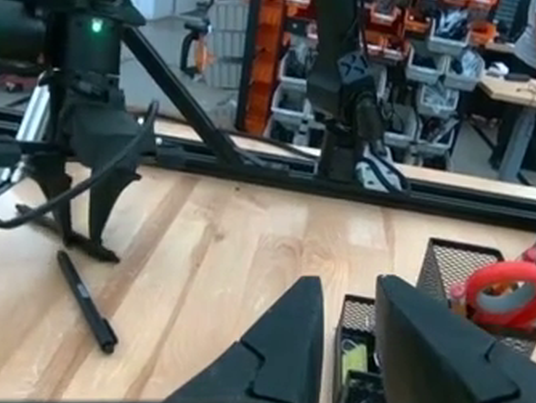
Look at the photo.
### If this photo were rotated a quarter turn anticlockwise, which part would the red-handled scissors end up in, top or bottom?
top

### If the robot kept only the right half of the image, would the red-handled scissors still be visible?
yes

